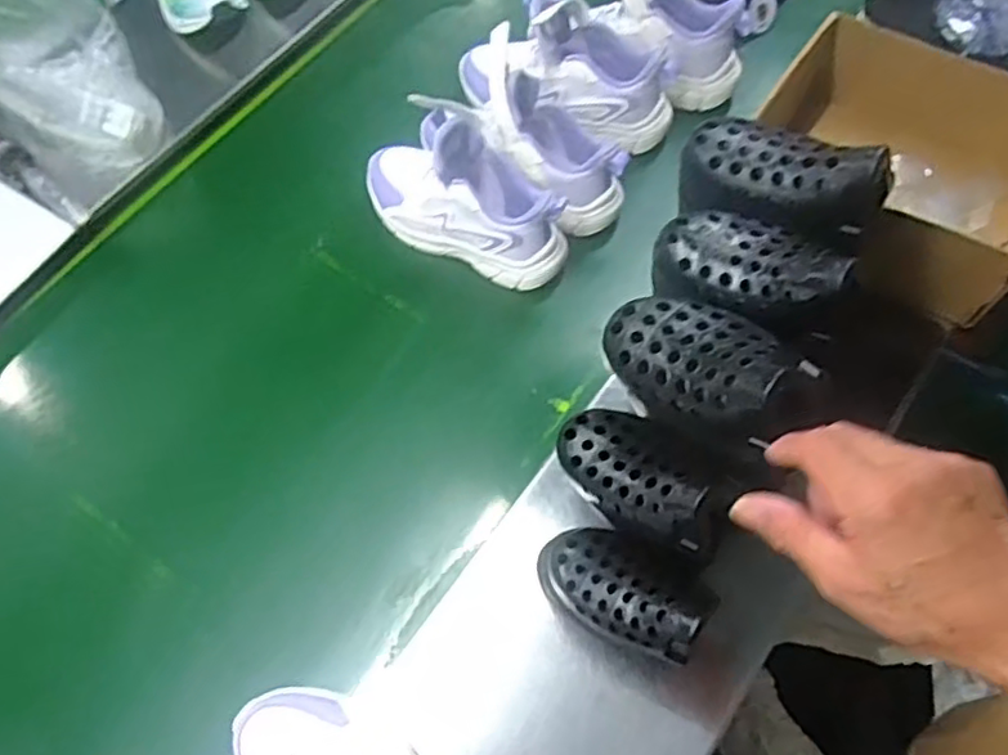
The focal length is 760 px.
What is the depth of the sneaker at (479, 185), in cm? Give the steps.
Opposite edges: (398, 145), (541, 288)
Actual span parallel to the image plane ≈ 20.1 cm
Span in the image = sqrt((541 - 398)^2 + (288 - 145)^2) = 202 px
Depth = focal length * actual span / span in the image = 760 * 20.1 / 202 = 75.6 cm
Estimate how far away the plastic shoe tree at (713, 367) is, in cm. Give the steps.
Opposite edges: (602, 340), (825, 402)
Actual span parallel to the image plane ≈ 14.9 cm
Span in the image = sqrt((825 - 602)^2 + (402 - 340)^2) = 231 px
Depth = focal length * actual span / span in the image = 760 * 14.9 / 231 = 49.0 cm
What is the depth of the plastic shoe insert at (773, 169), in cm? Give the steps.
Opposite edges: (680, 158), (888, 195)
Actual span parallel to the image plane ≈ 16.5 cm
Span in the image = sqrt((888 - 680)^2 + (195 - 158)^2) = 211 px
Depth = focal length * actual span / span in the image = 760 * 16.5 / 211 = 59.4 cm
